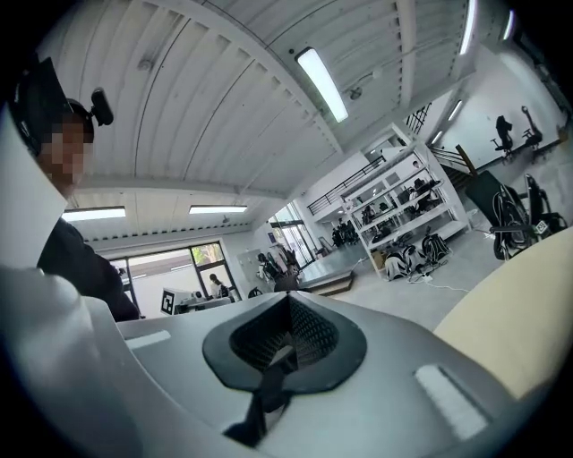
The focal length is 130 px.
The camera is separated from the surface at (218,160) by 1.79 m.
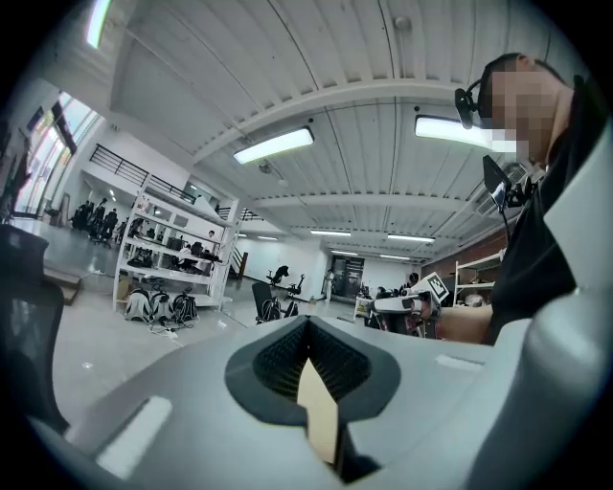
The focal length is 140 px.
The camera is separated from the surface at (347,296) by 5.41 m.
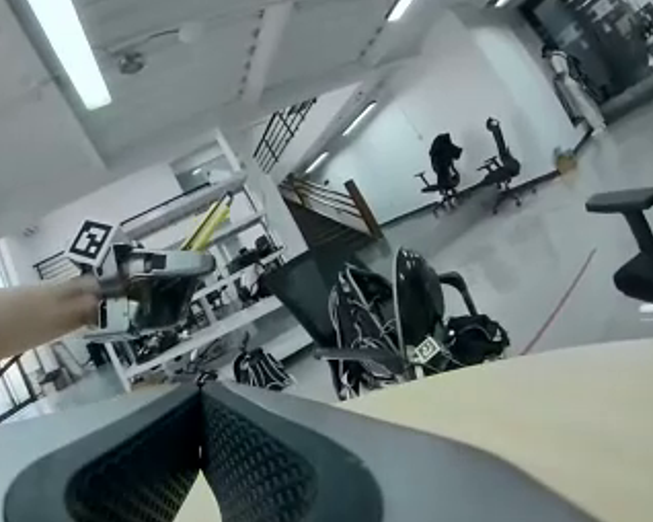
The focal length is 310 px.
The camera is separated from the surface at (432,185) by 5.23 m.
